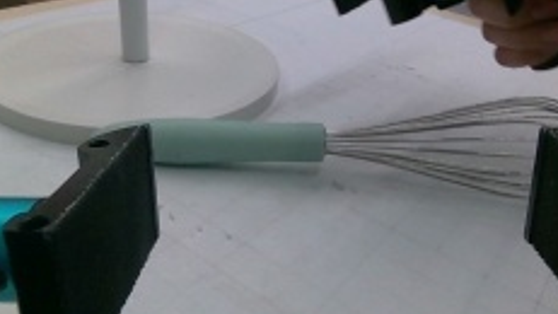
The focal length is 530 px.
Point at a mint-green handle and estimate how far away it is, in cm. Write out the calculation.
Location: (194, 141)
Edges: (236, 121), (236, 160)
Size in pixels = 160 - 121 = 39 px
True size ≈ 2.1 cm
Distance = focal length * true size / size in pixels = 530 * 2.1 / 39 = 28.5 cm
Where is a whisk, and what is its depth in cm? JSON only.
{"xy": [467, 146], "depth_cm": 34.7}
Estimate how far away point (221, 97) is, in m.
0.34
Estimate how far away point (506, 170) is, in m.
0.33
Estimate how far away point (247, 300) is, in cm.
21.4
